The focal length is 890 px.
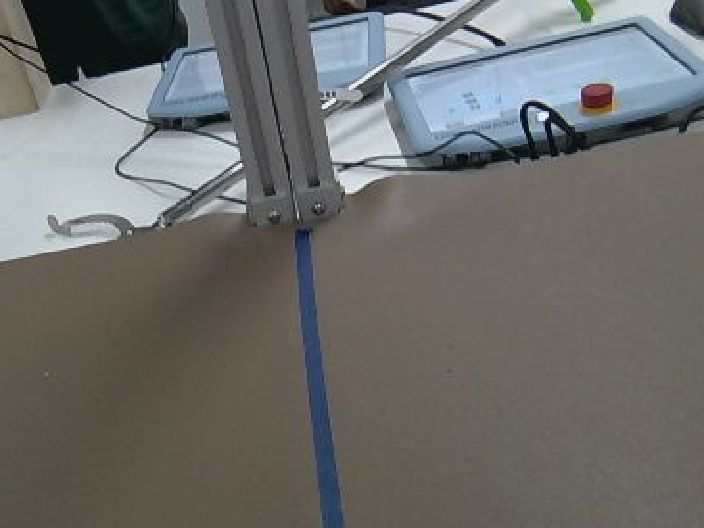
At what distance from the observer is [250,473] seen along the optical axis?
0.452m

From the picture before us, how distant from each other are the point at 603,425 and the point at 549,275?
0.130m

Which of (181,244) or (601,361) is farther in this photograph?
(181,244)

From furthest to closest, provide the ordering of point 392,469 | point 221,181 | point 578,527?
point 221,181
point 392,469
point 578,527

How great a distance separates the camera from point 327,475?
1.456 feet

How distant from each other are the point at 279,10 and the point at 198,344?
0.712 ft

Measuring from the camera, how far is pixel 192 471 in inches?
17.98

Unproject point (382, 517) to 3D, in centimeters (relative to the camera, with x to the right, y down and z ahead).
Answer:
(1.4, 12.0, 41.8)

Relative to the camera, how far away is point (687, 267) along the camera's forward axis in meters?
0.543

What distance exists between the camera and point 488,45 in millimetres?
1120

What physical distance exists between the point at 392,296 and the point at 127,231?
41.9 centimetres

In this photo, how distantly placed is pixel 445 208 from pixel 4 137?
0.747 m

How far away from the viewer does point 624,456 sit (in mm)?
430

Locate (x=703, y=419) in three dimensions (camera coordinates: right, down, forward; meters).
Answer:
(0.168, 0.075, 0.444)

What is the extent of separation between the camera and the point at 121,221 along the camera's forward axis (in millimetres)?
900

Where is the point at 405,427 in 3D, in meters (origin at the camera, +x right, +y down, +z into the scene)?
(0.028, 0.085, 0.465)

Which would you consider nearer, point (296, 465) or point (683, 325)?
point (296, 465)

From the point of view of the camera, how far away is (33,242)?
0.901m

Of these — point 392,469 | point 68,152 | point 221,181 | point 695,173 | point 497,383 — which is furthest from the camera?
point 68,152

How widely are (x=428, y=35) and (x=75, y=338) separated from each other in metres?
0.632

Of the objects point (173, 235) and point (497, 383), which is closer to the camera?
point (497, 383)

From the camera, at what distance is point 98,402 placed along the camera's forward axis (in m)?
0.514

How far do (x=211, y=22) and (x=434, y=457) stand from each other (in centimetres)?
30.9
